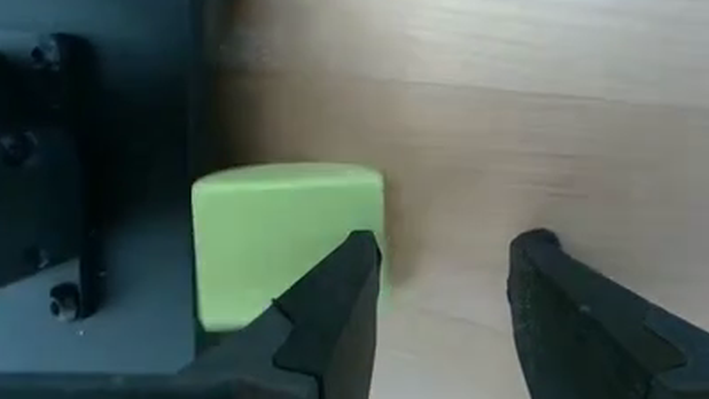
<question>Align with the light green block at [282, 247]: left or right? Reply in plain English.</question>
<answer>I'm going with left.</answer>
